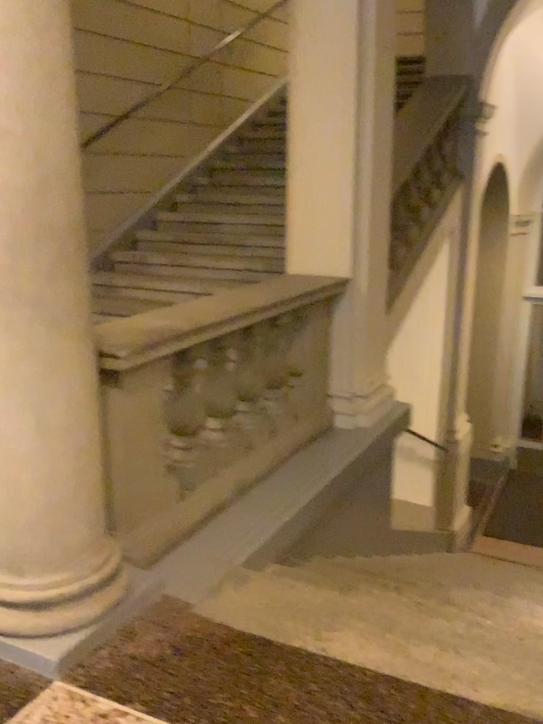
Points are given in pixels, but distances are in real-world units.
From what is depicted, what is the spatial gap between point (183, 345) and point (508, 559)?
2842 millimetres

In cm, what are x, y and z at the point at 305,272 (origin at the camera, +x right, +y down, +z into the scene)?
(20, -51, 433)

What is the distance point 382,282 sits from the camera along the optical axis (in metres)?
4.49

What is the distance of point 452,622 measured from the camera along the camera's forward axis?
2636 mm

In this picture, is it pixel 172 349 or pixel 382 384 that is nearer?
pixel 172 349

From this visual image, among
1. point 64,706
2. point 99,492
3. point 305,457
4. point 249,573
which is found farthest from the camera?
point 305,457

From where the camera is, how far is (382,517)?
4703 millimetres

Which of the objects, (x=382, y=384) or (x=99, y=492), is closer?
(x=99, y=492)

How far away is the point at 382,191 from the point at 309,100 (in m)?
0.64

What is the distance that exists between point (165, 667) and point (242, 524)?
3.33ft

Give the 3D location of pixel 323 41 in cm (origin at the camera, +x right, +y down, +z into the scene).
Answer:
(27, -170, 403)

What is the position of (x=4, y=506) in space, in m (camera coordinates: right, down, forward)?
(-0.81, 0.44, 2.26)

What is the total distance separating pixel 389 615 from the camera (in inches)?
99.7

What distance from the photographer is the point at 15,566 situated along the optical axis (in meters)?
2.31

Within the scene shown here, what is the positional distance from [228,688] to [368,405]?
101 inches

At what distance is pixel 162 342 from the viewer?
2858 mm

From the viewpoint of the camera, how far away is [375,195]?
423 cm

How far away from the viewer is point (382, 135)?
13.7 ft

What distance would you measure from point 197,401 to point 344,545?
5.45ft

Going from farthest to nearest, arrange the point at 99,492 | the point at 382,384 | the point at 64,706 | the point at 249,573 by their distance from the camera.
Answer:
1. the point at 382,384
2. the point at 249,573
3. the point at 99,492
4. the point at 64,706

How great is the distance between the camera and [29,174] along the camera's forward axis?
205cm

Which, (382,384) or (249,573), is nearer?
(249,573)

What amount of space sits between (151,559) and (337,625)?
2.66ft
